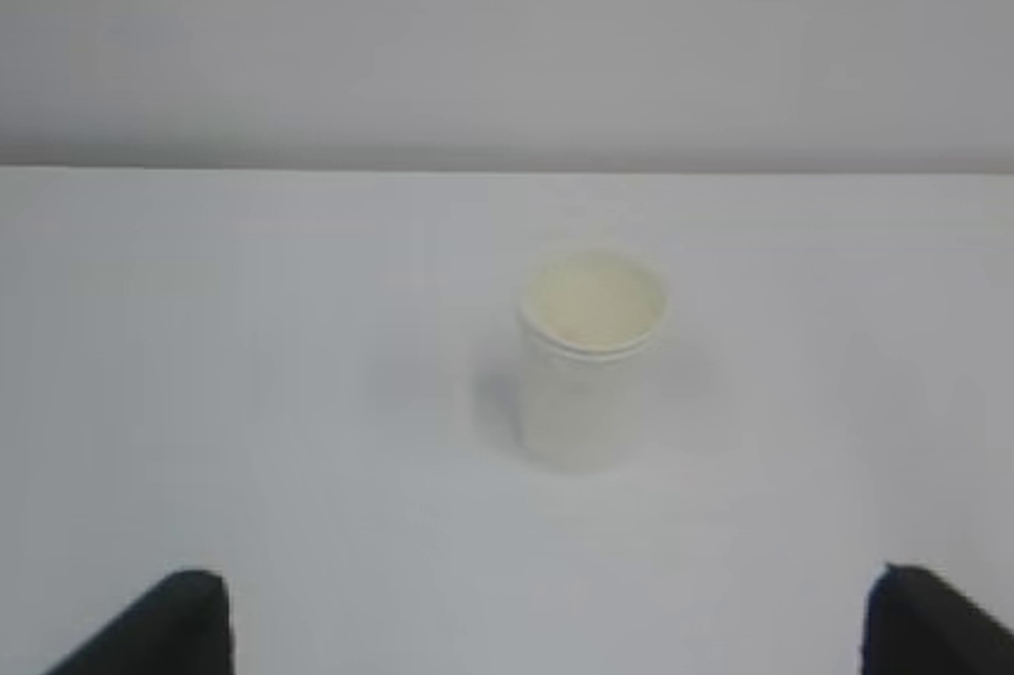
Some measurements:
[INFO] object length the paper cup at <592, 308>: 10.3 cm
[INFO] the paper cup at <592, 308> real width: 5.6 cm
